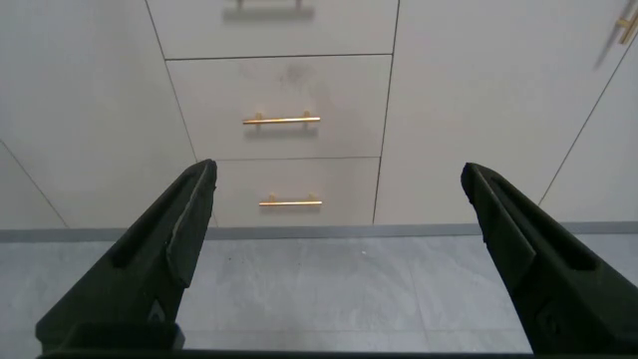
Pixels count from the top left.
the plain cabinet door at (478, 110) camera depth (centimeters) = 63.1
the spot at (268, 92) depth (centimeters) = 59.9
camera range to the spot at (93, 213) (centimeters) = 82.7
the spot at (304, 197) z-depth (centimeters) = 76.9
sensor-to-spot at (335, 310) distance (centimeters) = 76.5
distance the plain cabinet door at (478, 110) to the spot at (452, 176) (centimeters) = 16.5
